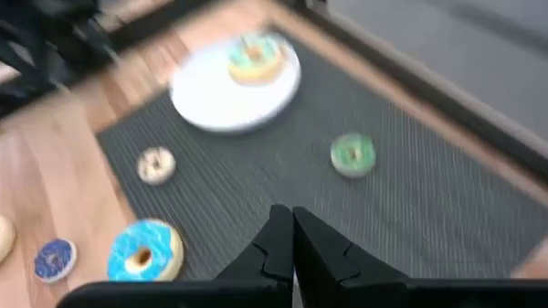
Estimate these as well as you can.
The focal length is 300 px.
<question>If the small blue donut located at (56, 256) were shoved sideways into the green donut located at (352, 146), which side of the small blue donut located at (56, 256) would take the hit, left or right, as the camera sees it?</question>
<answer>right</answer>
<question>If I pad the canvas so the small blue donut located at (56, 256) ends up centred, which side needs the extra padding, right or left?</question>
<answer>left</answer>
